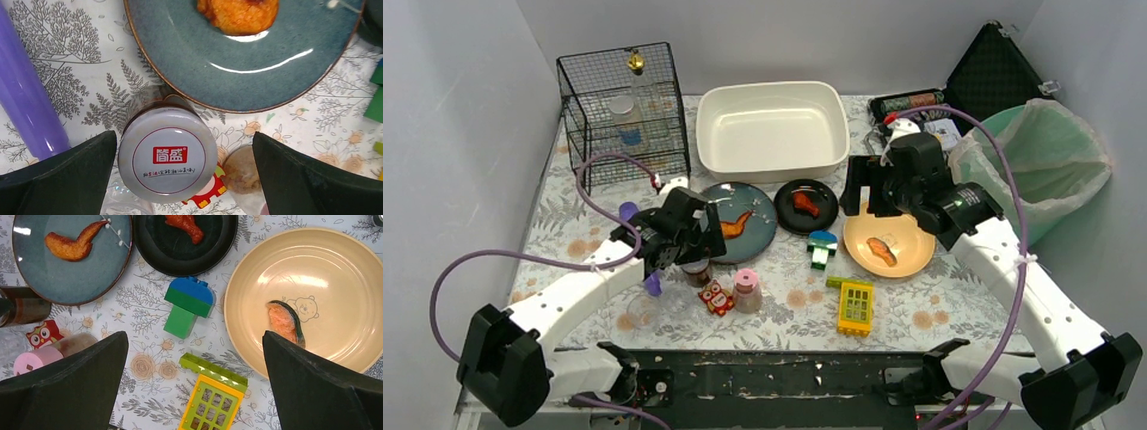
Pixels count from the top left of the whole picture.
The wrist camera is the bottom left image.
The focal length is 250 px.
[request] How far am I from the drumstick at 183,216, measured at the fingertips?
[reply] approx. 231 millimetres
